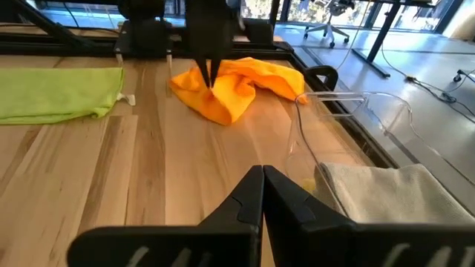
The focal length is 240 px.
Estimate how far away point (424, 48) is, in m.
3.849
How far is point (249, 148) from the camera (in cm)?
37.8
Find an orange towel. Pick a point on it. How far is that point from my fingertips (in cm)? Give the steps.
Where the fingertips would meet: at (264, 175), depth ≈ 10.9 cm
Orange towel: at (221, 103), depth ≈ 42.2 cm
Forward = object depth − fingertip depth = 42.2 − 10.9 = 31.3 cm
Right of the fingertips ≈ -4.5 cm
Down from the fingertips ≈ -7.3 cm
Distance = √(forward² + right² + down²) = √(31.3² + (-4.5)² + (-7.3)²) = 32.5 cm
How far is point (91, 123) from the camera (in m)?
0.372
